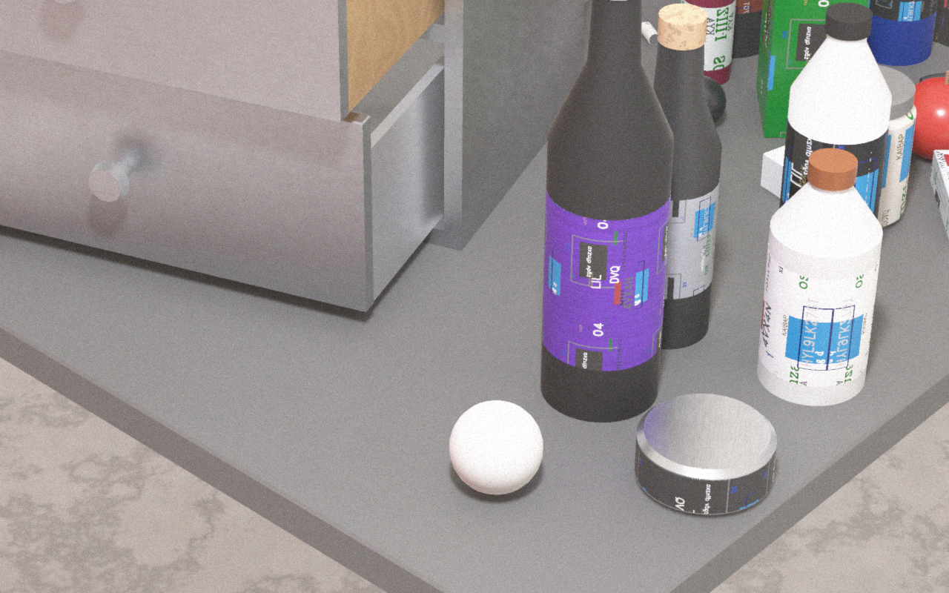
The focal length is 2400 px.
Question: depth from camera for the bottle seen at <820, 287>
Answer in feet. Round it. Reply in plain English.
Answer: It's 5 ft away.

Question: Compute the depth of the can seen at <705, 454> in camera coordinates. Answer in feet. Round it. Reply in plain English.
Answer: 5 ft, roughly.

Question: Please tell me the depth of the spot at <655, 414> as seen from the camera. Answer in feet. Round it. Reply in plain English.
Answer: The depth is 5 ft.

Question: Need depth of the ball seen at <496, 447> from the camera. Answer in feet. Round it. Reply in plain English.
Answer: The depth is 5 ft.

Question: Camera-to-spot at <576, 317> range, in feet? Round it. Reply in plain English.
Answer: Roughly 5 ft from the viewpoint.

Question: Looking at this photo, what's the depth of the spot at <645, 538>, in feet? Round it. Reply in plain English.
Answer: Roughly 5 ft from the viewpoint.

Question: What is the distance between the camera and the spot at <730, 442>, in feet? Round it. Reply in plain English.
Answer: The camera is 5 ft from the spot at <730, 442>.

